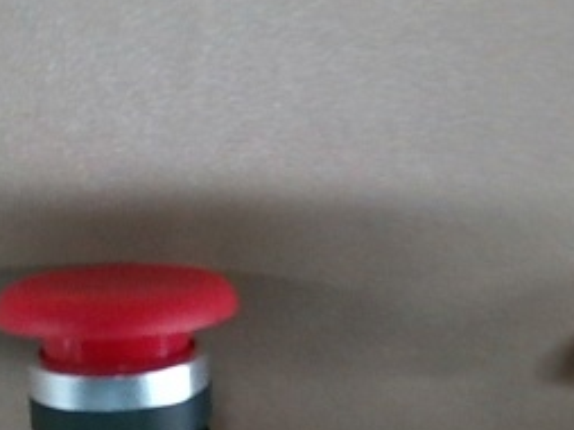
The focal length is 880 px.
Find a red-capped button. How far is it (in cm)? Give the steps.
Location: (120, 317)
Endpoints: (1, 328), (236, 309)
Span in pixels = √((236 − 1)² + (328 − 309)²) = 236 px
Real span ≈ 3.7 cm
Depth = focal length × real span / span in pixels = 880 × 3.7 / 236 = 13.8 cm
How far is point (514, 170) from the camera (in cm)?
15.5
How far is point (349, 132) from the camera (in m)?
0.155
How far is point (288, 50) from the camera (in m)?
0.153
